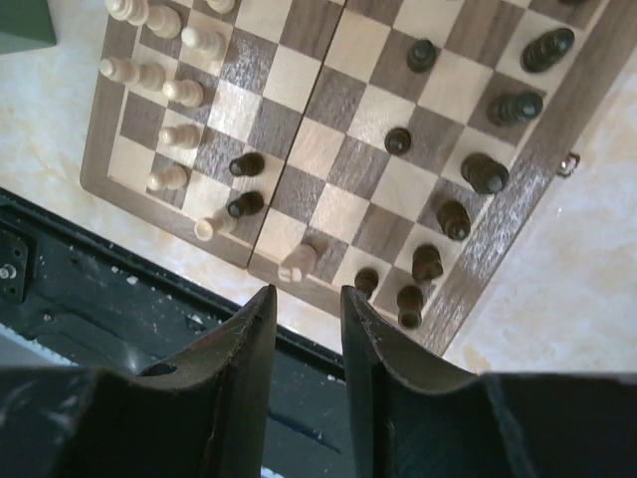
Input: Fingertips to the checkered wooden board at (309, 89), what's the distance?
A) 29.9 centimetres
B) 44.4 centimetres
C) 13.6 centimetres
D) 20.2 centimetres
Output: C
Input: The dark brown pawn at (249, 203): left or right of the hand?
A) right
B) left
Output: B
